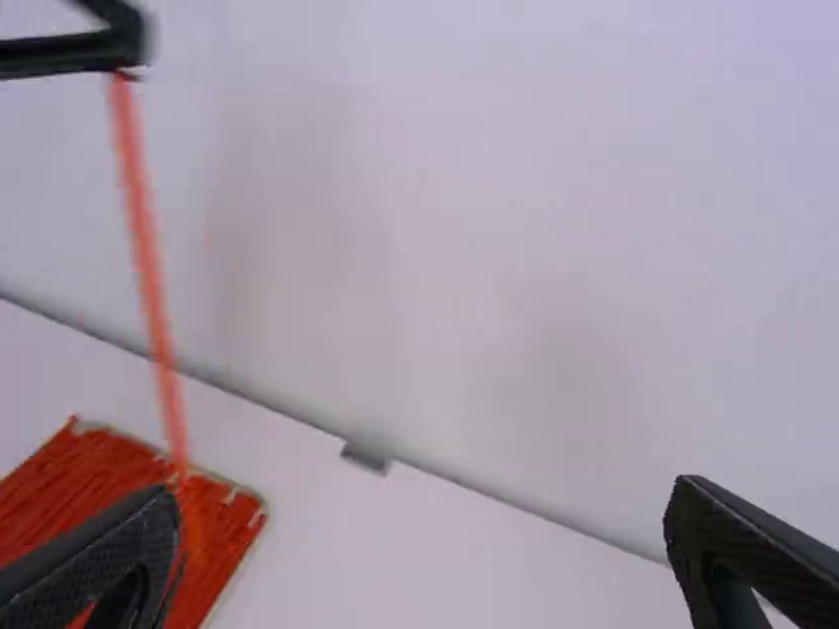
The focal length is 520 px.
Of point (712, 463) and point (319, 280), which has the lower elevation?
Point (712, 463).

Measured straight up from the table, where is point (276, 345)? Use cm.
Approx. 9.2 centimetres.

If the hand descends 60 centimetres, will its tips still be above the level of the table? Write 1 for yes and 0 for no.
0.

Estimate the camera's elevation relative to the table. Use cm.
Approx. 54.1 centimetres.

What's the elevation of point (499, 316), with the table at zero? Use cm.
Approx. 25.1 centimetres.

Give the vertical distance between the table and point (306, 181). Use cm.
Approx. 32.0 centimetres.

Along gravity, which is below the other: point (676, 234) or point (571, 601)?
Point (571, 601).

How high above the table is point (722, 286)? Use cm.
Approx. 36.7 centimetres.

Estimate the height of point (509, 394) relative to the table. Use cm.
Approx. 15.6 centimetres.

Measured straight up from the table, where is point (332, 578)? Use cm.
Approx. 0.0 centimetres.

